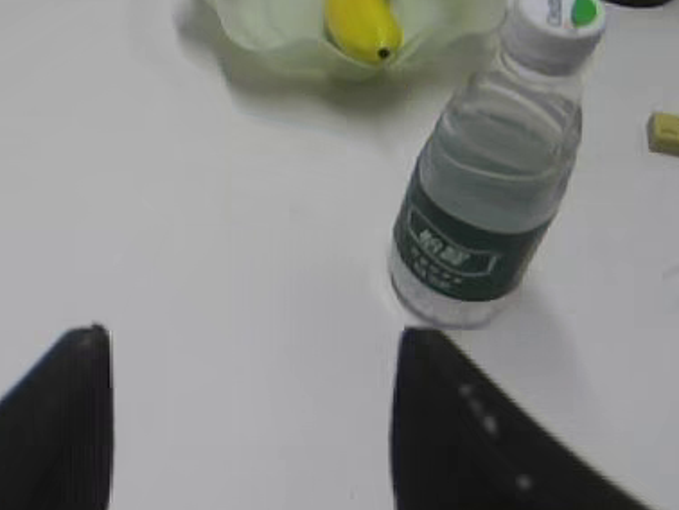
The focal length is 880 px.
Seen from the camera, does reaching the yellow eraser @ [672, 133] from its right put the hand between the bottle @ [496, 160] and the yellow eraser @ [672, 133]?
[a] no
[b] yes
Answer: [a]
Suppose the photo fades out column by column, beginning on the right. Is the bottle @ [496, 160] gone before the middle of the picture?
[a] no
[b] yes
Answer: [b]
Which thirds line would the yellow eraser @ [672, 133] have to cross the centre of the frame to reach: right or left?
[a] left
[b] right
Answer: [a]
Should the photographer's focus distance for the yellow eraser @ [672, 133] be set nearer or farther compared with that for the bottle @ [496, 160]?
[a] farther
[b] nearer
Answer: [a]
